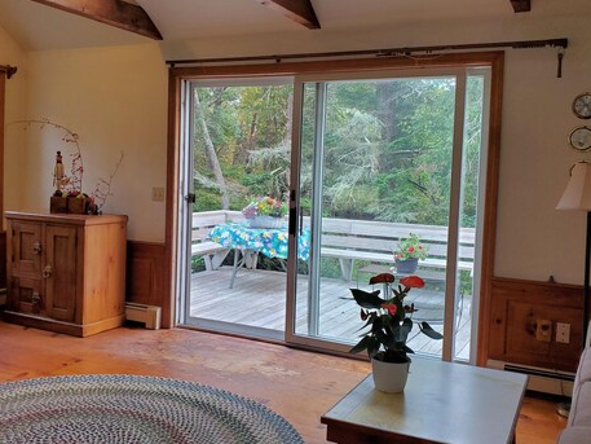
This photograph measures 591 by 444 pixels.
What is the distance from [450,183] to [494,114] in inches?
19.8

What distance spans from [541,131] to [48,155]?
4.02m

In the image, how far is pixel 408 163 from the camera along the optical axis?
404cm

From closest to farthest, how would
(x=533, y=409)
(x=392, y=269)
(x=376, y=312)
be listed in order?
(x=376, y=312) → (x=533, y=409) → (x=392, y=269)

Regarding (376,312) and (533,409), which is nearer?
(376,312)

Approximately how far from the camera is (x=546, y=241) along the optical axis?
3.63m

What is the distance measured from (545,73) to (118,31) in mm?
3219

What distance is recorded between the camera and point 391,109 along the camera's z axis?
4.07 metres

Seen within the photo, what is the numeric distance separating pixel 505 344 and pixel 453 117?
146 centimetres

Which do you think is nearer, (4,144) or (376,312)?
(376,312)

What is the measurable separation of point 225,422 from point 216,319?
1982mm

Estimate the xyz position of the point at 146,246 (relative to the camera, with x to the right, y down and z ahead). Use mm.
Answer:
(-1218, 200, 4852)

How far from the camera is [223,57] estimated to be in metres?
4.47

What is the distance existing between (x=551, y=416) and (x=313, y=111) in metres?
2.42

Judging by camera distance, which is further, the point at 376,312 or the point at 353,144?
the point at 353,144

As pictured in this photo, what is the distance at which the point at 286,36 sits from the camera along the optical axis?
4257 mm

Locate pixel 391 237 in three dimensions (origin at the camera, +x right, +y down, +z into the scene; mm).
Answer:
(657, 105, 4141)

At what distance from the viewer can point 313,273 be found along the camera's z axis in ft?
14.3

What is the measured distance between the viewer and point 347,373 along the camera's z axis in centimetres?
387

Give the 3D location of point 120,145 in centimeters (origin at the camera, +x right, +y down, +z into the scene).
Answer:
(-146, -64, 491)

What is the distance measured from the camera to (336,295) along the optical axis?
172 inches

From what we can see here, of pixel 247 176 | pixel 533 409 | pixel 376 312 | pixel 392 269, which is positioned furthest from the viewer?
pixel 247 176

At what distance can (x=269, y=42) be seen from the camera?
4308 millimetres
